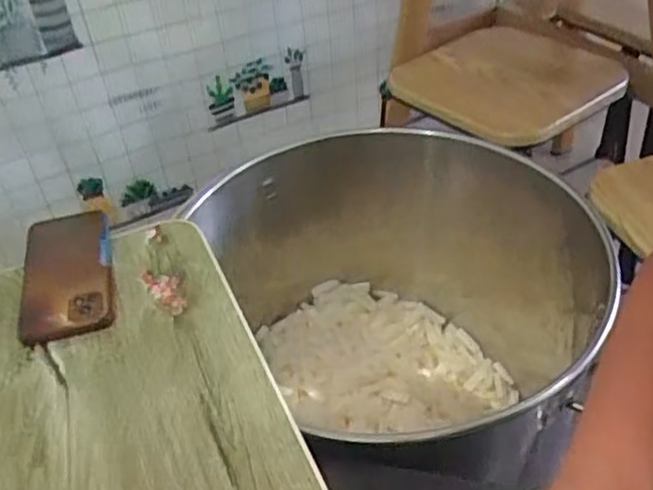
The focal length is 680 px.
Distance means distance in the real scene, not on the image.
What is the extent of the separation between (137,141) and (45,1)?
273 mm

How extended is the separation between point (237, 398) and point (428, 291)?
1.910 ft

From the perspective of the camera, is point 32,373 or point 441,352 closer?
point 32,373

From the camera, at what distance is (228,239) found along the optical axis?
0.940 m

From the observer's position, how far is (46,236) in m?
0.675

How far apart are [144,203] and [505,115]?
2.230ft

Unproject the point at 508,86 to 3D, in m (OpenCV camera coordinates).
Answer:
(0.277, -0.241, 1.038)

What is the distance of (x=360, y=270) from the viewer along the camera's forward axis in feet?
3.421

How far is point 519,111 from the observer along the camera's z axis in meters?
1.068

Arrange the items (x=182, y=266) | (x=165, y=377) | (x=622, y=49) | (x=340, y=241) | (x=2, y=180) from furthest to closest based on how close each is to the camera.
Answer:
(x=622, y=49) > (x=2, y=180) > (x=340, y=241) > (x=182, y=266) > (x=165, y=377)

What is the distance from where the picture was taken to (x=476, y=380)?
1.013 meters

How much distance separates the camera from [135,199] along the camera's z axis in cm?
128.3

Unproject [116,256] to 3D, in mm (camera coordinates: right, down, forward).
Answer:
(-197, 11, 643)

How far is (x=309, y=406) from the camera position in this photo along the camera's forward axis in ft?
2.884

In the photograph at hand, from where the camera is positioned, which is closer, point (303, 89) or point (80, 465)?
point (80, 465)

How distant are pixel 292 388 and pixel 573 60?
0.772 metres

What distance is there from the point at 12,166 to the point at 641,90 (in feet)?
3.259

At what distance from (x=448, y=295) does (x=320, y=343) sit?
0.738 ft

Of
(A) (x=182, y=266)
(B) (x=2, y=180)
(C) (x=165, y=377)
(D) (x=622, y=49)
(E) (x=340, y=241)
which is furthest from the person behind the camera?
(D) (x=622, y=49)

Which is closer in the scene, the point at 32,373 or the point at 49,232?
the point at 32,373

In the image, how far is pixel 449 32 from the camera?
1.186 meters

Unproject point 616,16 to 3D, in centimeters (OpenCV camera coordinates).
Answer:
(54.3, -42.8, 127.8)

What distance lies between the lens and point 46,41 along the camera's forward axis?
107.7 centimetres
